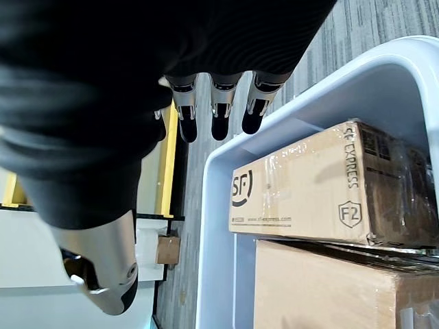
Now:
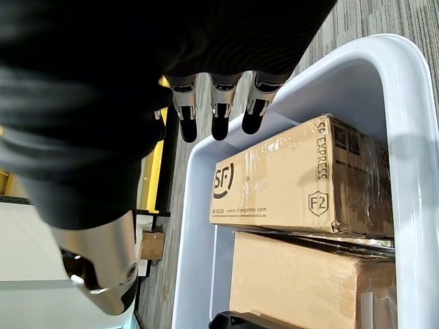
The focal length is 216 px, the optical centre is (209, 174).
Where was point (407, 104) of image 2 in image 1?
out of view
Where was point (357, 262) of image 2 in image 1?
[395, 277]
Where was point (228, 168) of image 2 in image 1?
[247, 175]
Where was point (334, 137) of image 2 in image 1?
[363, 143]
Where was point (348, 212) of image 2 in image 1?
[382, 222]
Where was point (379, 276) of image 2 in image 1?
[419, 290]
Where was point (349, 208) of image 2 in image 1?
[383, 218]
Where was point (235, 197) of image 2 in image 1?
[256, 206]
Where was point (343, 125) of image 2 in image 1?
[371, 129]
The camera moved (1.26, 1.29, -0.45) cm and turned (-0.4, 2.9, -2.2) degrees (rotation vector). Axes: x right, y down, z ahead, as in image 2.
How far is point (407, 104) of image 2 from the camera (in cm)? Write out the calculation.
Match in image 1: out of view, so can't triangulate
Depth by eye ≈ 14.9 cm
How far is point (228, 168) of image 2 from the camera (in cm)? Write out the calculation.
Match in image 1: (247, 175)
Lens distortion: small
Without the rotation = (247, 175) rotated by (0.4, -2.9, 2.2) degrees = (236, 175)
Shift in x = 236 − 228 = 8 px, too small to triangulate
Depth by eye ≈ 40.3 cm
